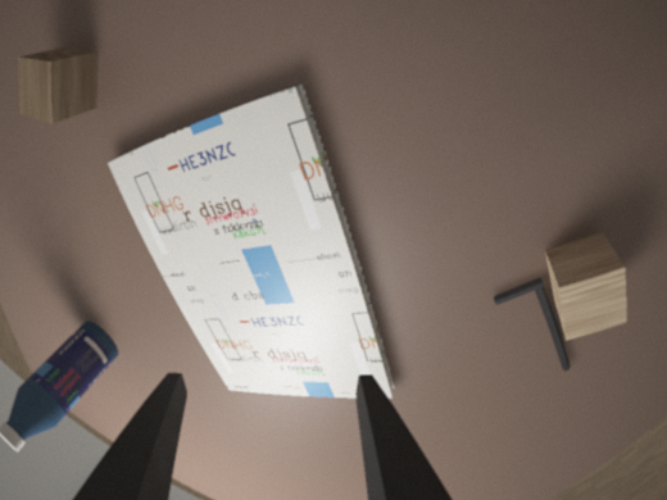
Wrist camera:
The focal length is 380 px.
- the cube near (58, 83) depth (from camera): 17.6 cm
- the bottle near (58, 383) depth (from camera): 29.3 cm
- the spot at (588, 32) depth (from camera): 12.9 cm
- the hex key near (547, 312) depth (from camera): 20.2 cm
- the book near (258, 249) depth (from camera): 22.9 cm
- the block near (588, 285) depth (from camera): 15.5 cm
